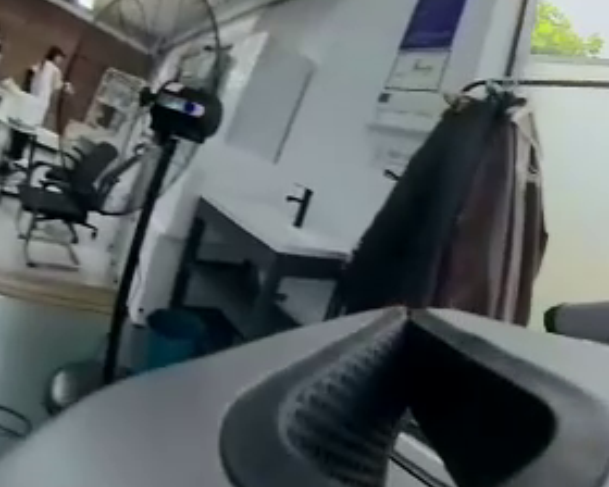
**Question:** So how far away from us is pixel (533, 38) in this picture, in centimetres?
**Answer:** The depth is 113.0 centimetres.

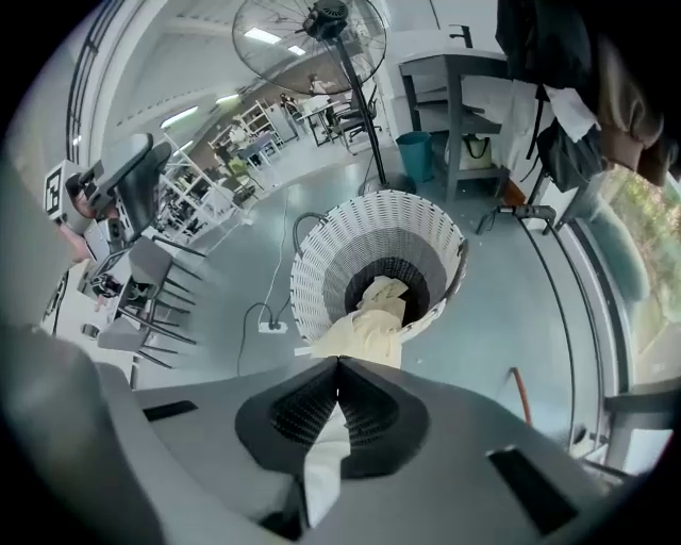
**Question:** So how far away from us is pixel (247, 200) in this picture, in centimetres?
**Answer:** The depth is 280.2 centimetres.

